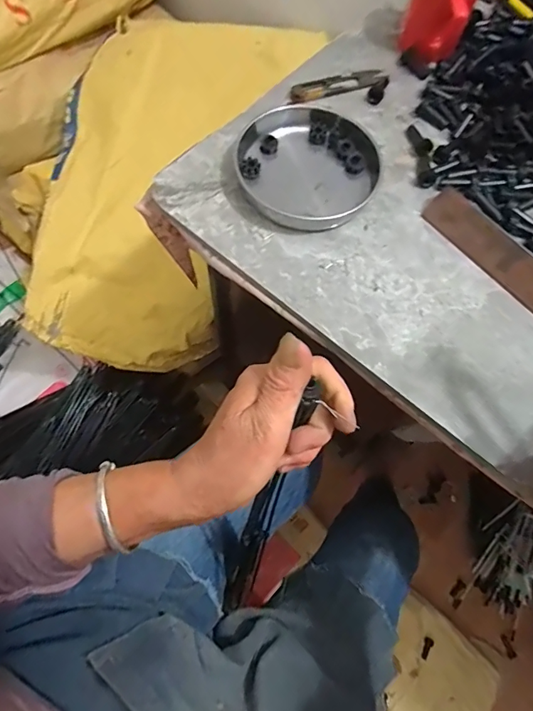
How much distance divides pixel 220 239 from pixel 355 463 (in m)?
0.775

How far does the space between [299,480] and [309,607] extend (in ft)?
0.458

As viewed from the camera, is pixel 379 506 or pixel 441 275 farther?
pixel 379 506

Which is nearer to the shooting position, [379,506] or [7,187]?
[379,506]

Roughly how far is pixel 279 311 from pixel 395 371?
11.4cm

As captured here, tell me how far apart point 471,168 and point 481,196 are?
46 mm

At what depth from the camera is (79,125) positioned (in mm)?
924

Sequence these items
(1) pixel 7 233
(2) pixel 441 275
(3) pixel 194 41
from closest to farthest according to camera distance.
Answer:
(2) pixel 441 275 < (3) pixel 194 41 < (1) pixel 7 233

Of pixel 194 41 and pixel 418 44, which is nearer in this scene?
pixel 418 44

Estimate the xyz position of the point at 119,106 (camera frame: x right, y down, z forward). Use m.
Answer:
(-0.304, -0.517, 0.910)

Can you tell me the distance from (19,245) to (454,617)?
55.32 inches

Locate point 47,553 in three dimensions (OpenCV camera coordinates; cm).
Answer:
(-12.9, 11.6, 27.8)

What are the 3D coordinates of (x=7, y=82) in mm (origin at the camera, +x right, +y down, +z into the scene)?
(-517, -547, 882)

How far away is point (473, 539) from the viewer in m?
1.079

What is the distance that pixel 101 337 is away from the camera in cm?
90.2

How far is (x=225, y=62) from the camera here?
874 millimetres

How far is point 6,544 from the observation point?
27.3 cm

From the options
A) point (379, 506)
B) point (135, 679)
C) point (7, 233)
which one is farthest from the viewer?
point (7, 233)

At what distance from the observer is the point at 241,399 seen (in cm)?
26.6

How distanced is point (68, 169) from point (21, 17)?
0.893ft

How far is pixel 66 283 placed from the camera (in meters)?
0.903

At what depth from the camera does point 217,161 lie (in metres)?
0.450

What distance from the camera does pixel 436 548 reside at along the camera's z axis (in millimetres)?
1086
